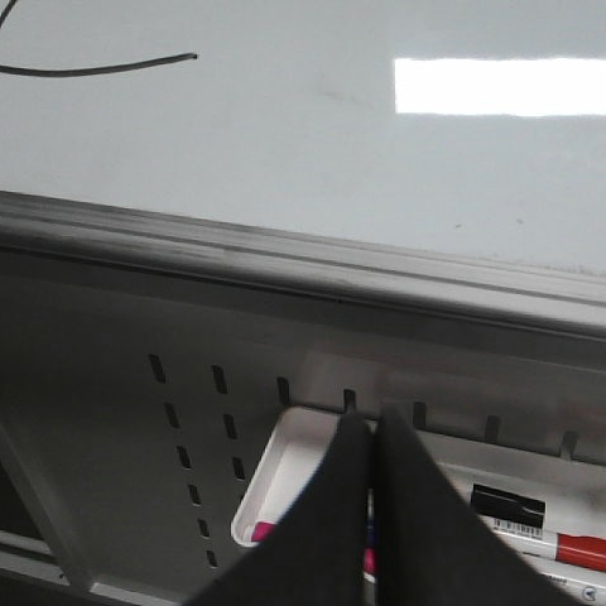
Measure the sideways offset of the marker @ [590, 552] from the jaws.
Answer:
Around 10.5 centimeters to the right.
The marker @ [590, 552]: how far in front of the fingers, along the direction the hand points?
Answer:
14.4 centimeters more.
